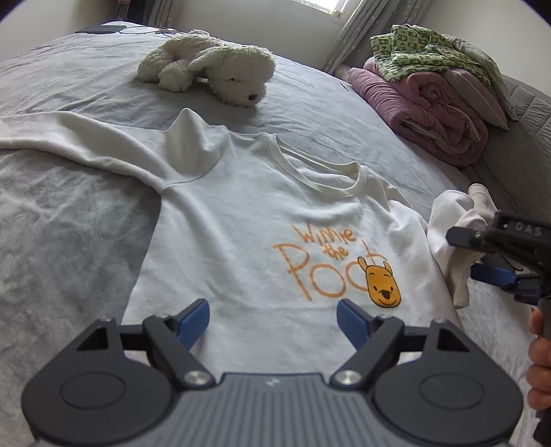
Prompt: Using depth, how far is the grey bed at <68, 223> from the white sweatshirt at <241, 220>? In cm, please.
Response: ~15.3 cm

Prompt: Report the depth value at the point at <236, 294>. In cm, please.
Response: ~17.9 cm

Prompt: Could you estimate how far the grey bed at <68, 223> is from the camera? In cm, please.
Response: ~16.0 cm

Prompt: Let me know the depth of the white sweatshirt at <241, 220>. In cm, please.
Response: ~22.8 cm

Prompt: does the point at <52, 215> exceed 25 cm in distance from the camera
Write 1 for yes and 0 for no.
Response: 0

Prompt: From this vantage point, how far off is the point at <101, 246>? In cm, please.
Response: ~16.2 cm

